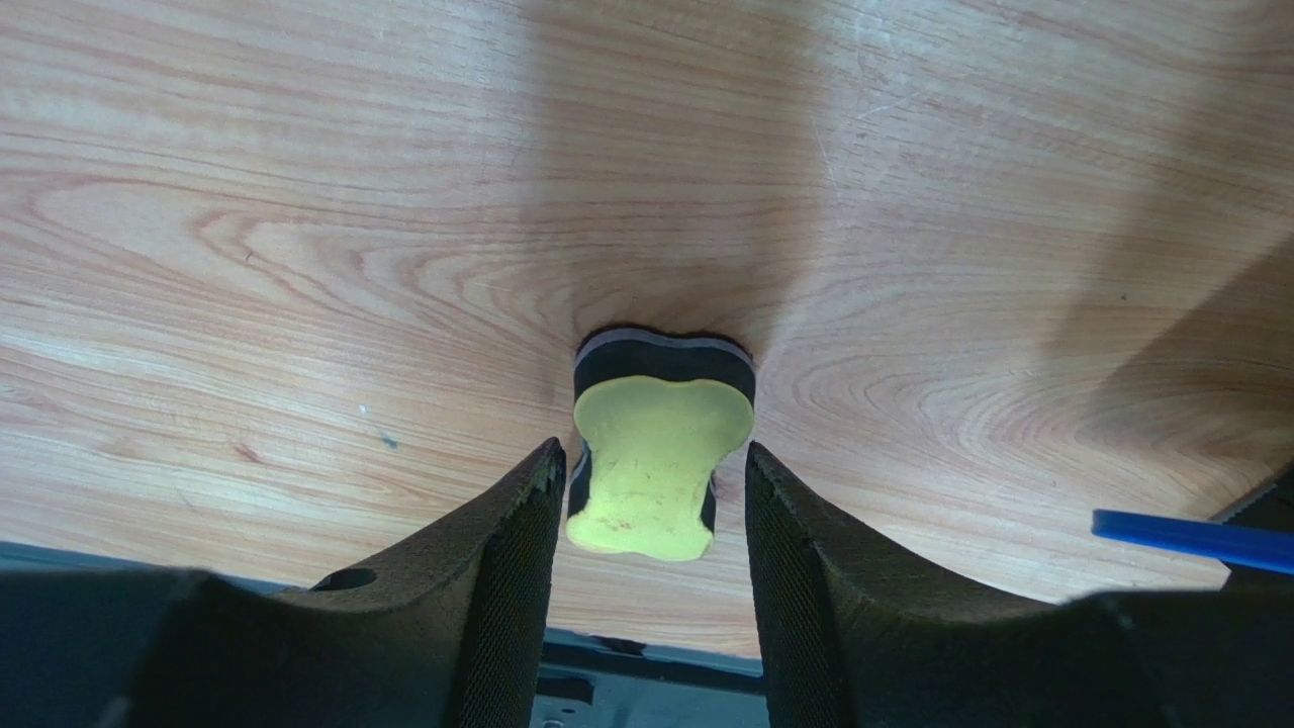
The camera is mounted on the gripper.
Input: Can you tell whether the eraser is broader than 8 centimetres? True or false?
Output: False
